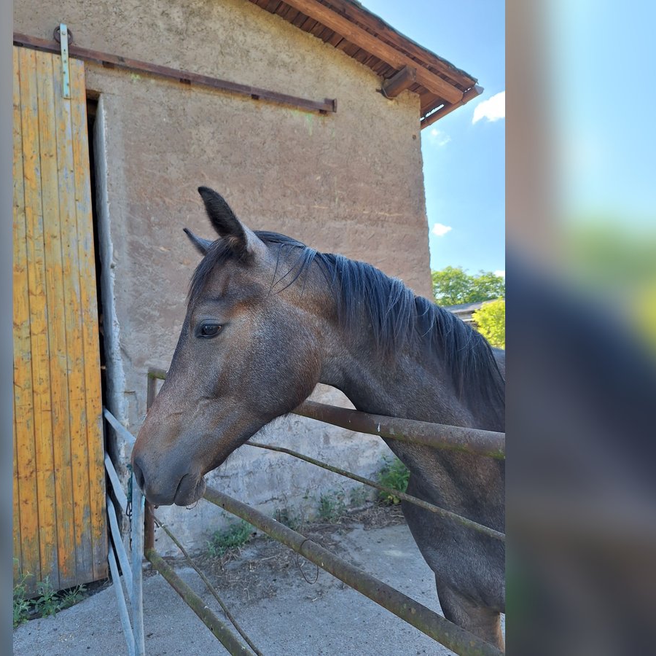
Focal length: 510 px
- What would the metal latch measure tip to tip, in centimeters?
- It's 36 cm long.
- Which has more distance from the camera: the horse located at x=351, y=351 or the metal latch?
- The more distant is the metal latch.
